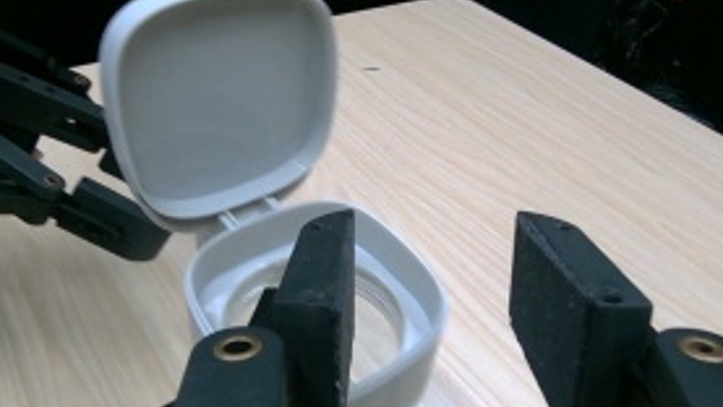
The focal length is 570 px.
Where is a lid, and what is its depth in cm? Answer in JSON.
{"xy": [217, 45], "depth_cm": 17.2}
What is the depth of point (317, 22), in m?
0.18
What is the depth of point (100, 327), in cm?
27.7
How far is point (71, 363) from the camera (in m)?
0.26
